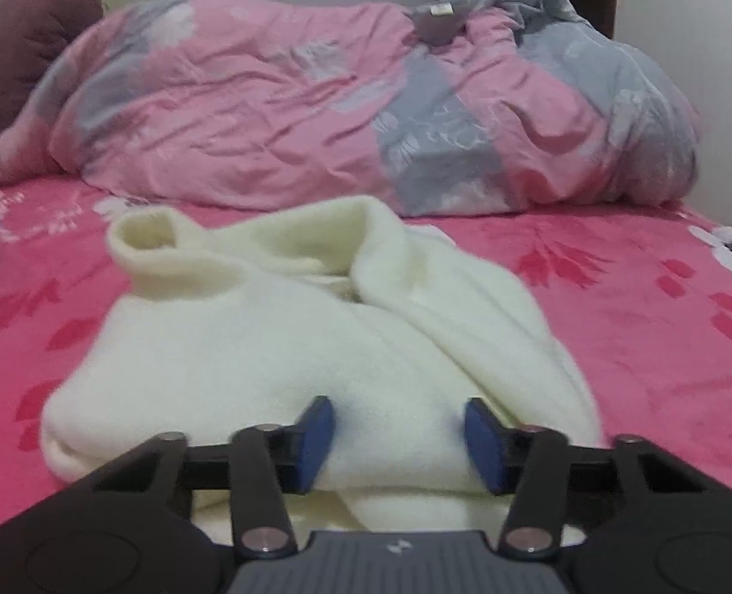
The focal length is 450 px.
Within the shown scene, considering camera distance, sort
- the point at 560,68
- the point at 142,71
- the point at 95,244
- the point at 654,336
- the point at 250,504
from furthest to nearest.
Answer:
the point at 142,71 > the point at 560,68 > the point at 95,244 > the point at 654,336 > the point at 250,504

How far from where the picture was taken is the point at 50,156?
0.796 meters

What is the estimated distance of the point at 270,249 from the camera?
1.278 ft

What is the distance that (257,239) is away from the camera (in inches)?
15.43

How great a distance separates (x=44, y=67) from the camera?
813 millimetres

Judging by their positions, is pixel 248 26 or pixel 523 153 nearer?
pixel 523 153

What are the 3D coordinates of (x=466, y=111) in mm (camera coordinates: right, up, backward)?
(130, 246, -547)

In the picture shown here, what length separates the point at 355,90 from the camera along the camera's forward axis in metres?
0.688

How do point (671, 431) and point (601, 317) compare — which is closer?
point (671, 431)

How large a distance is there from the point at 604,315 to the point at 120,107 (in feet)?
2.753

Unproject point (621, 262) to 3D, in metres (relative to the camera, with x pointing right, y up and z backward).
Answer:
(0.298, 0.042, -0.465)

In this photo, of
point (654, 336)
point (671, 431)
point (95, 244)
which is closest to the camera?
point (671, 431)

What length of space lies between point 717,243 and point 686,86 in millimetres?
1219

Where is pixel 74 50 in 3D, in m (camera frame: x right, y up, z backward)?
(-0.628, 0.522, -0.698)

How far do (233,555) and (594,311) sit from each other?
39.0 cm

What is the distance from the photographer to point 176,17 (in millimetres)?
699

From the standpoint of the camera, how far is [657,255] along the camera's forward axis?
49.0 cm

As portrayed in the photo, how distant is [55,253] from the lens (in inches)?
19.00

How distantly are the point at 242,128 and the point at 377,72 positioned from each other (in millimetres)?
267

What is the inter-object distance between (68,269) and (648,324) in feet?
2.020

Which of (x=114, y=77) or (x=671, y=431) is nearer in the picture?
(x=671, y=431)

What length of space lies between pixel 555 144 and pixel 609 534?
1.943 feet

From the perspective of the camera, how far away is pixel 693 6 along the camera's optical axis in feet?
3.576
